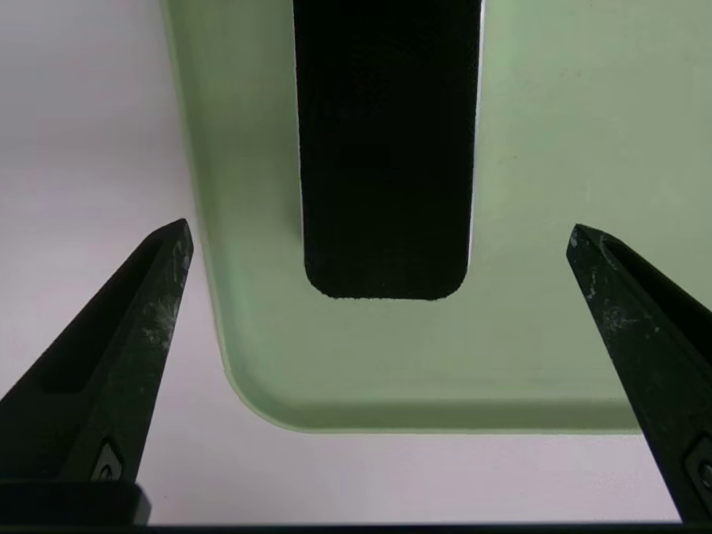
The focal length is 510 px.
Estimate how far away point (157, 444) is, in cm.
24.6
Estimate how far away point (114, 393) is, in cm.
8.0
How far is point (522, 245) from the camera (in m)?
0.195
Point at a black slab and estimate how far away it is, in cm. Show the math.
Location: (385, 136)
Edges: (299, 133), (474, 133)
Size in the image = 474 - 299 = 175 px
Physical size ≈ 5.5 cm
Depth = focal length * physical size / size in the image = 510 * 5.5 / 175 = 16.0 cm
